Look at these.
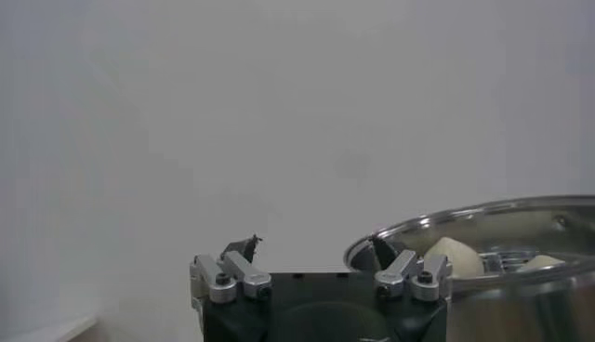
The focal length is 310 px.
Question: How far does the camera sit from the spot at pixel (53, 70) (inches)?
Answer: 24.4 inches

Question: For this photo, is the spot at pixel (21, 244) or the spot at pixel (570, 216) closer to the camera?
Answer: the spot at pixel (570, 216)

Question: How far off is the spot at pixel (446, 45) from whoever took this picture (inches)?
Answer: 25.0 inches

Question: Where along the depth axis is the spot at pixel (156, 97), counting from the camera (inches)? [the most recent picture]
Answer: 24.7 inches

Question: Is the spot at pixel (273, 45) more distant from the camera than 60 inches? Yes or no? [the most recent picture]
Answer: no

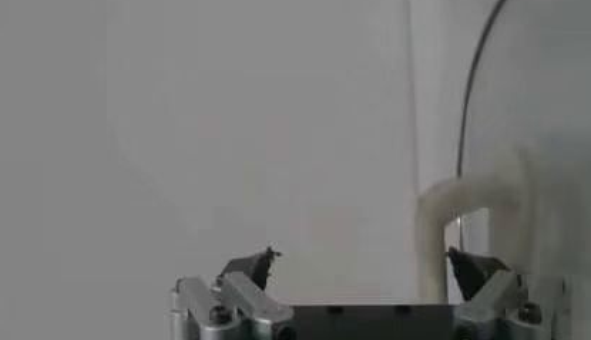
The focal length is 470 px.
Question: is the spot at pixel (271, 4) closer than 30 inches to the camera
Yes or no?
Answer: yes

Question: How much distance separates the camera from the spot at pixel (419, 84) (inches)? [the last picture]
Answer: 17.3 inches

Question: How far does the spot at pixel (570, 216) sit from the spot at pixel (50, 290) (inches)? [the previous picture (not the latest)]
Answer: 35.7 inches

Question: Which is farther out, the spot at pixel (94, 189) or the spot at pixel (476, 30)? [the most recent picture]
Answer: the spot at pixel (94, 189)

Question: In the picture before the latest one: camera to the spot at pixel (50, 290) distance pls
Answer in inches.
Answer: 24.8 inches

